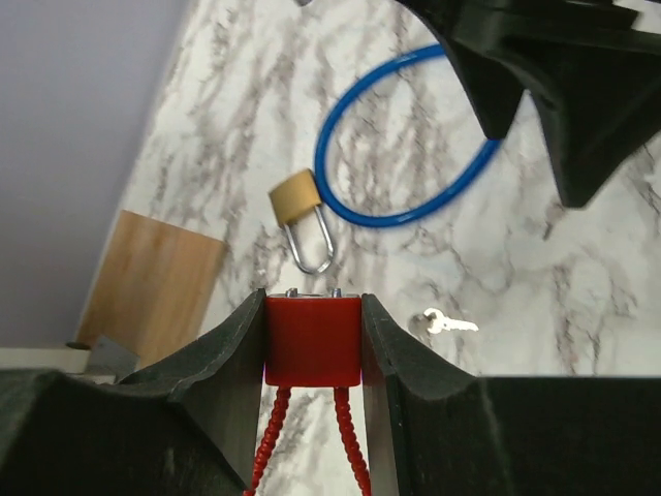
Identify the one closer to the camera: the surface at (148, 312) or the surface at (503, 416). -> surface at (503, 416)
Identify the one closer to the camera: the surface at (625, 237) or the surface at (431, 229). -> surface at (625, 237)
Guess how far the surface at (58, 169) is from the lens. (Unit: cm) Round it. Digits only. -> 55
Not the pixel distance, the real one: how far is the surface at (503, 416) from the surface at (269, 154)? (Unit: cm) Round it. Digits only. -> 48
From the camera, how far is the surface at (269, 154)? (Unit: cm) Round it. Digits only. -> 49
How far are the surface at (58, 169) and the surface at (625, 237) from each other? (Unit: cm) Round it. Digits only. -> 66
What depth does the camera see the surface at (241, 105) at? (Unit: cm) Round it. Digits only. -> 53
